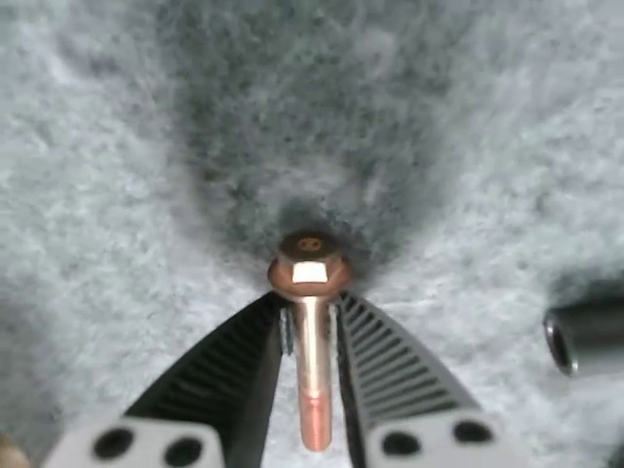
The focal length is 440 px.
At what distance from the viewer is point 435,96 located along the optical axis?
0.11 m

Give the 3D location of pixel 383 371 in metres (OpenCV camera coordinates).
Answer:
(0.015, 0.029, 0.093)

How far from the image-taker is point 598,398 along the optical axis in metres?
0.14

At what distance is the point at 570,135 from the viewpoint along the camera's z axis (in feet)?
0.36

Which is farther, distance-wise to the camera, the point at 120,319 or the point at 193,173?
the point at 120,319

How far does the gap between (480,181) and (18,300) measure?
0.14 m

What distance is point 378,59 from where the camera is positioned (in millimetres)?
103

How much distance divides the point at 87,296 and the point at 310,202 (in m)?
0.07

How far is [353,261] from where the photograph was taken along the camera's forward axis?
4.95 inches

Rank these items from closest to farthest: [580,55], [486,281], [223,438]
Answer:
[223,438], [580,55], [486,281]

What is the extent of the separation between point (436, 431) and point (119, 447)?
0.05m

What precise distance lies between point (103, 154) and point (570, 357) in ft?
0.45

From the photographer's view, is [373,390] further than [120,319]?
No

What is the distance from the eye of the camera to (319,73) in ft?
0.34

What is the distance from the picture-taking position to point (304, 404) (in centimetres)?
13.1

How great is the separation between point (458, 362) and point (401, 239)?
0.05 meters

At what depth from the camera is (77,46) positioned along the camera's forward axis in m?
0.10

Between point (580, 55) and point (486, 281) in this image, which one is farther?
point (486, 281)

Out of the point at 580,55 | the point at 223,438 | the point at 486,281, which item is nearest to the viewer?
the point at 223,438

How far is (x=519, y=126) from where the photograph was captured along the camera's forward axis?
0.11 metres

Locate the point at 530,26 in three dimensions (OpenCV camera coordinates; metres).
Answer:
(0.049, -0.047, 0.099)

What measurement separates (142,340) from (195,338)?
1.7 cm

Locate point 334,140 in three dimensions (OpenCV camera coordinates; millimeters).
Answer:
(6, -24, 112)
